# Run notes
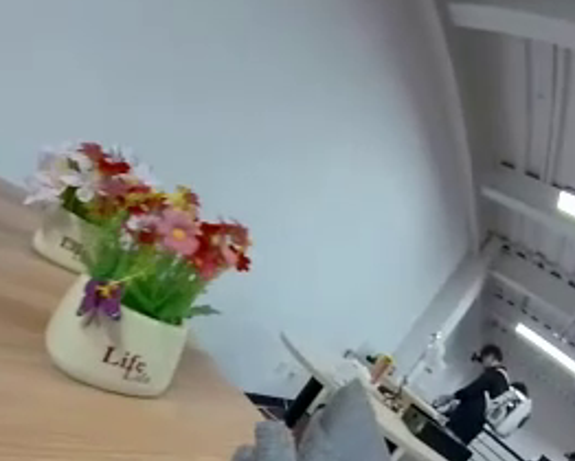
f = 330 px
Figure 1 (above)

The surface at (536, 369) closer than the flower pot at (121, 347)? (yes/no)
no
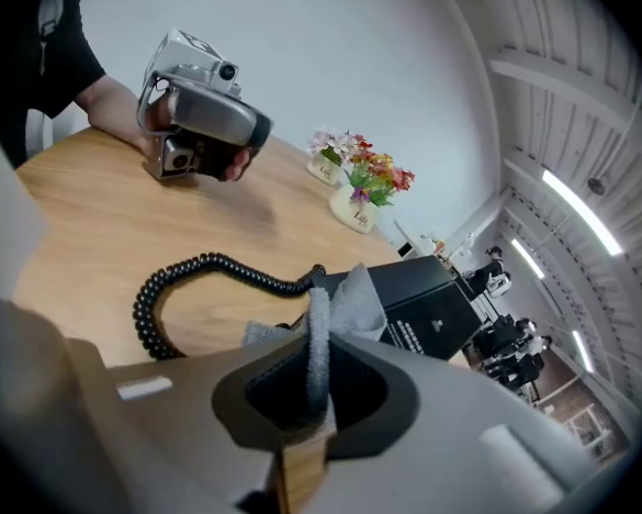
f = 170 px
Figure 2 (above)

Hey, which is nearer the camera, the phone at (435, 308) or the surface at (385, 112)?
the phone at (435, 308)
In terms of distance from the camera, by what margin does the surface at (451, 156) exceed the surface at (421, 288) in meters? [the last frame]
1.37 m
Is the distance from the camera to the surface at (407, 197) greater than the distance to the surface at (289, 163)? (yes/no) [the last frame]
yes
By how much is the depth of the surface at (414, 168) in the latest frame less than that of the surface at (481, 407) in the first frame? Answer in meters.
0.59 m
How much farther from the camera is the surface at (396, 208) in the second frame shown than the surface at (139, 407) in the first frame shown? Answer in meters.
1.75 m
